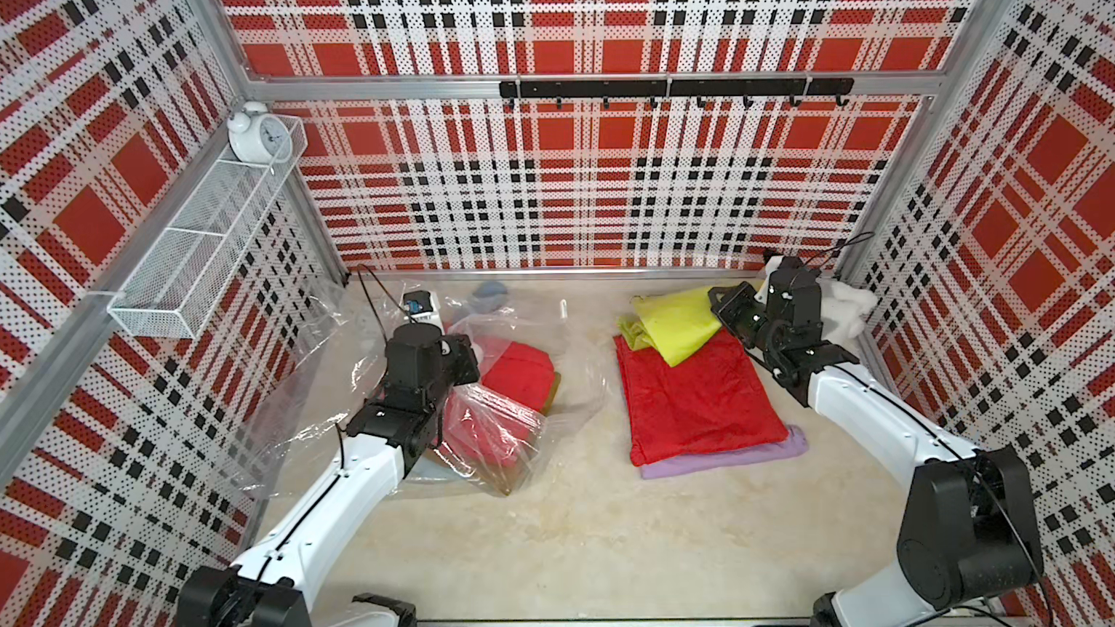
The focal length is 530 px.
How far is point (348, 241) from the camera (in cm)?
120.2
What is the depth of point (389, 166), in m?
1.06
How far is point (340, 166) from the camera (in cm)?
105.5
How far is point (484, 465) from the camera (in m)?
0.82
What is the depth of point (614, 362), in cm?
106.5
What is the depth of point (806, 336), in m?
0.68
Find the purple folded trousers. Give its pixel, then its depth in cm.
(670, 468), 90.9 cm
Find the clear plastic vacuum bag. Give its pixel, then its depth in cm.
(542, 387), 97.2 cm
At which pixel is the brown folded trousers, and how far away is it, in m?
(506, 481), 0.831 m
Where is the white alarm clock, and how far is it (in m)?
(261, 137), 0.817 m
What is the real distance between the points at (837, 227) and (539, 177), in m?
0.67
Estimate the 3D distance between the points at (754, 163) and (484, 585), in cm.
92.2
